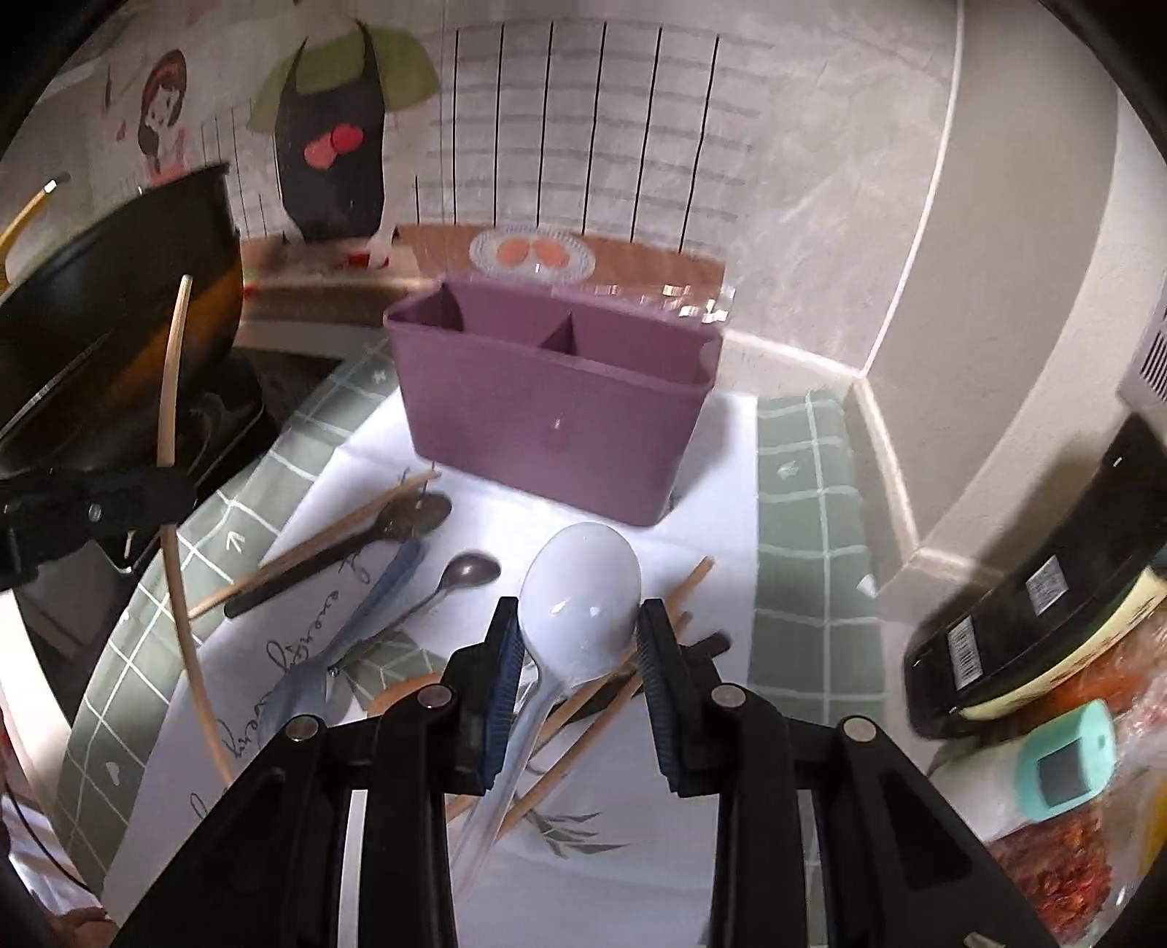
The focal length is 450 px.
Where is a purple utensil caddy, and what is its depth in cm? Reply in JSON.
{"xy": [569, 396], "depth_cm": 22.1}
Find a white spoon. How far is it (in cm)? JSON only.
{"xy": [581, 587], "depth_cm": 11.6}
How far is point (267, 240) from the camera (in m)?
0.387
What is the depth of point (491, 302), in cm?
28.2
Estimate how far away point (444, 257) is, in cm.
37.4
